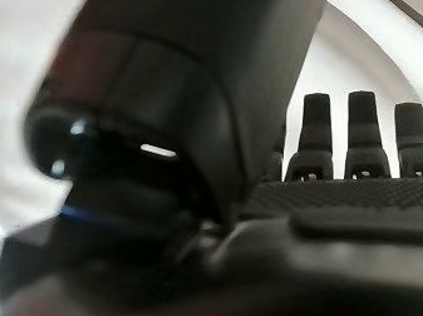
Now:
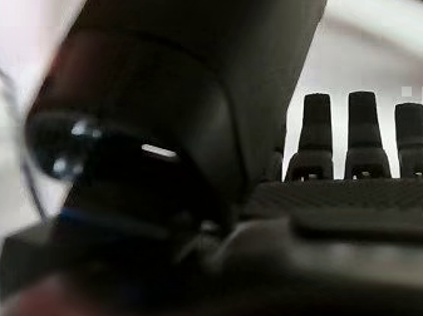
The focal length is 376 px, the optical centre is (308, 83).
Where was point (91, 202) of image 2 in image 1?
on the gripper
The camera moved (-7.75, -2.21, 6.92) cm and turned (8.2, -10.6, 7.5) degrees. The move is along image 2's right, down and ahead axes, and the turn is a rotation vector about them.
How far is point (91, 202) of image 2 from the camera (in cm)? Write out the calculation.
Same point in image 1: it moves with the camera, so can't triangulate
Estimated depth ≈ 5.4 cm
